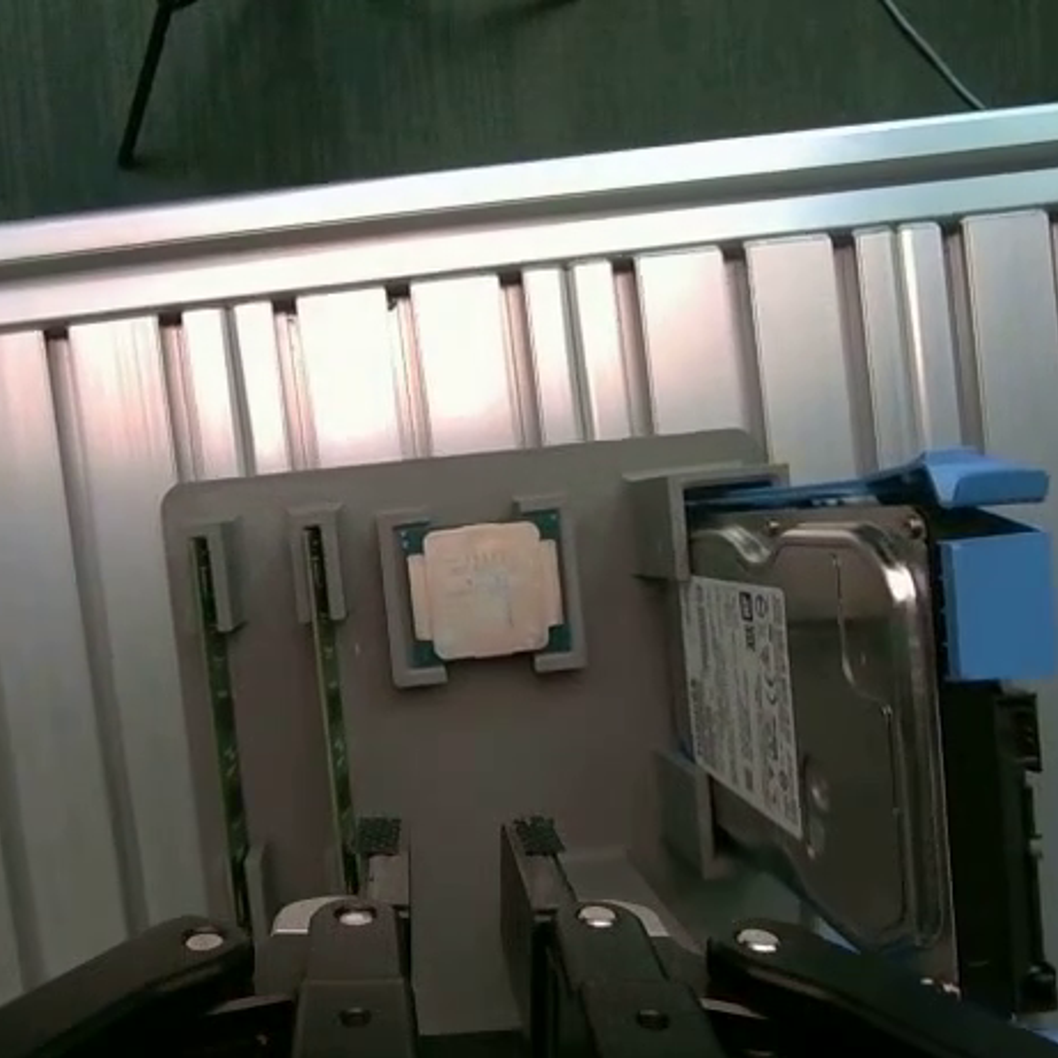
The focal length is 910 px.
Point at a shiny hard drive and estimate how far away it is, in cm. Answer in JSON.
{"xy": [806, 602], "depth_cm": 20.5}
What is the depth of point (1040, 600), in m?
0.16
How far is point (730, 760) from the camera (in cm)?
25.8
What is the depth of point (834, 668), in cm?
19.5
